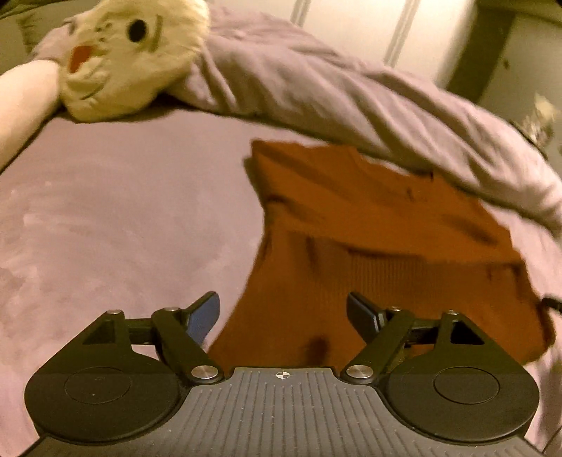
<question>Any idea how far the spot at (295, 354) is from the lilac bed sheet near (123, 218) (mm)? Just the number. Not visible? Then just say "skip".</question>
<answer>206</answer>
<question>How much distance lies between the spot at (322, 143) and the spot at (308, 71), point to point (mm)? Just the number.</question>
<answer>136</answer>
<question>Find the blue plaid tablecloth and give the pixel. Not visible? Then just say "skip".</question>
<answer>skip</answer>
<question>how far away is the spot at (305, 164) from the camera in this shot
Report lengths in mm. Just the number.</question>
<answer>326</answer>
